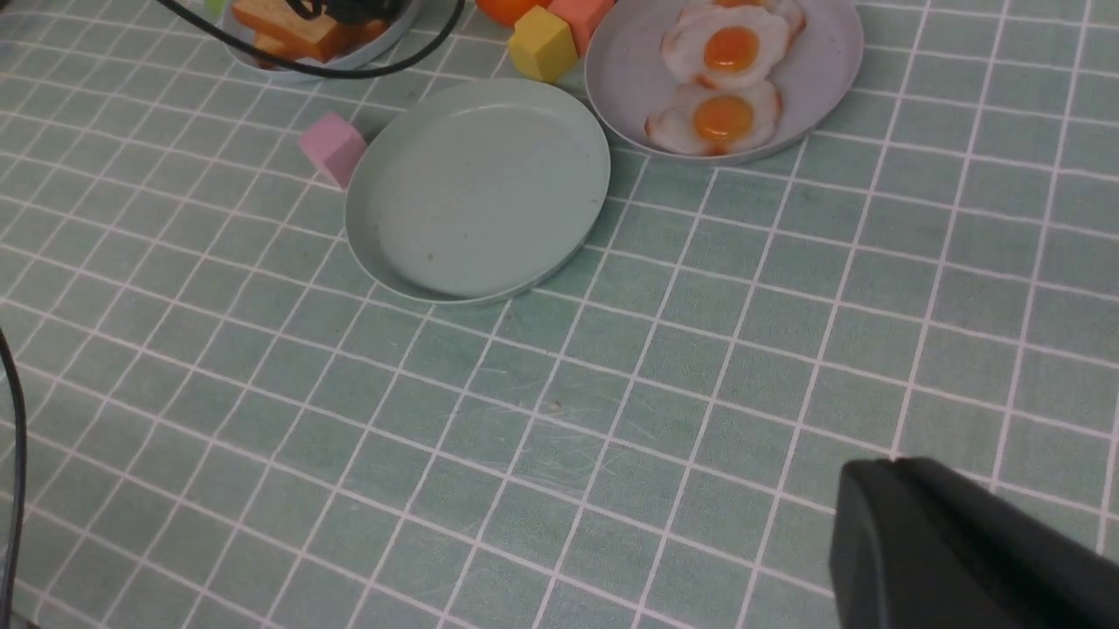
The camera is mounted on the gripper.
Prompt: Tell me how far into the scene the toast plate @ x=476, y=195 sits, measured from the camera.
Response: 22.1 inches

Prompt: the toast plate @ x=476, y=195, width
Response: 7.3 inches

